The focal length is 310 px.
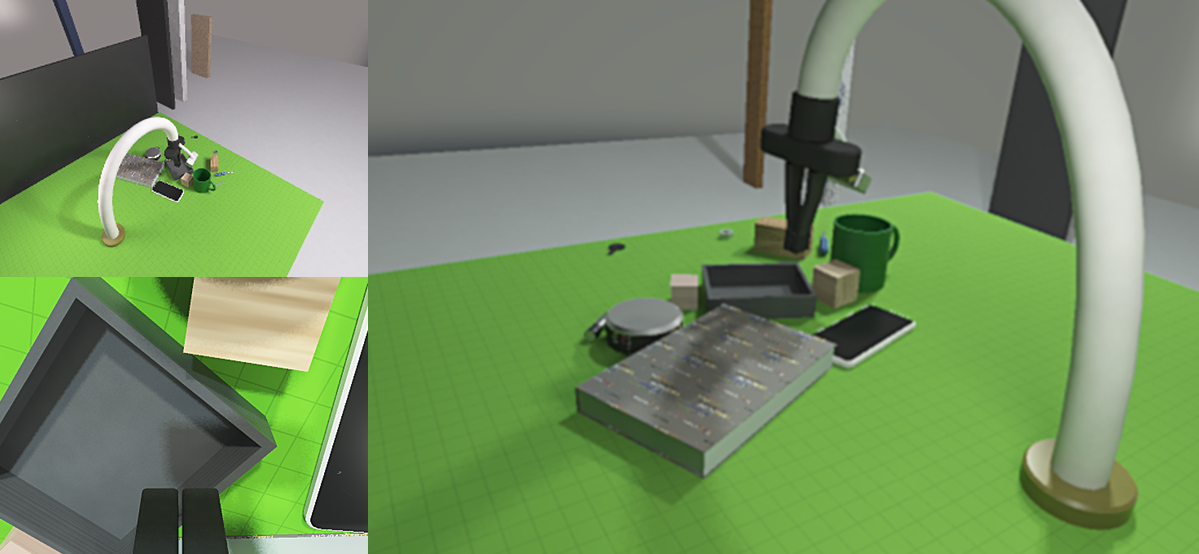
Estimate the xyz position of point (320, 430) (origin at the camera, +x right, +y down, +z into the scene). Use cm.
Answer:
(7.3, 0.8, 16.7)

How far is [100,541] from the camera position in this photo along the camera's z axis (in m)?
0.197

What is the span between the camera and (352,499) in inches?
6.93

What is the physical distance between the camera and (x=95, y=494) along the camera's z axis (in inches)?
7.57

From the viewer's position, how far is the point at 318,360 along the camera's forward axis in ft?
0.493

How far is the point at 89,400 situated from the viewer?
163mm

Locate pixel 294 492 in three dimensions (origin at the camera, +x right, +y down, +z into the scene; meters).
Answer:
(0.066, 0.047, 0.187)

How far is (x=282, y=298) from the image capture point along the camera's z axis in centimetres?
9.8

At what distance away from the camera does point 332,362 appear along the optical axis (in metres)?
0.150

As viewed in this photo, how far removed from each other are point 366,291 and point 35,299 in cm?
14.7

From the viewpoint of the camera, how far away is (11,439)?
0.178 metres

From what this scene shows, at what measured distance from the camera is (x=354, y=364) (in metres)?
0.143

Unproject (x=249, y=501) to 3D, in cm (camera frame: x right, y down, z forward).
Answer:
(4.0, 5.3, 19.1)
